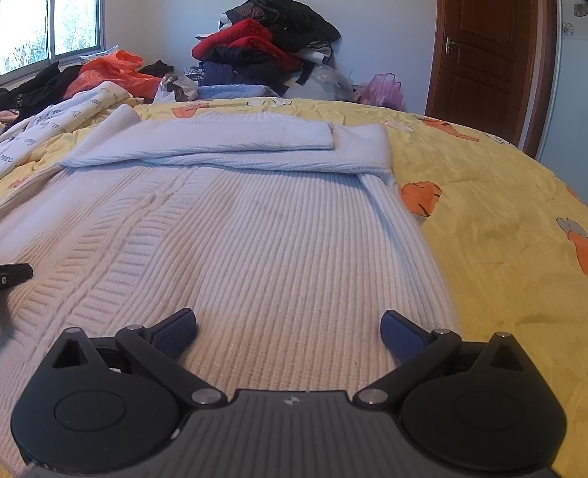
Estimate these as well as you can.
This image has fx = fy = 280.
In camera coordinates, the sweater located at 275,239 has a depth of 20 cm.
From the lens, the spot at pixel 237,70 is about 144 cm away.
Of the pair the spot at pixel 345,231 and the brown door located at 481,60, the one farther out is the brown door located at 481,60.
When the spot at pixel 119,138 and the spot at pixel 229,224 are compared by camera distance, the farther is the spot at pixel 119,138.
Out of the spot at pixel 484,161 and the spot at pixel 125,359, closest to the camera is the spot at pixel 125,359.
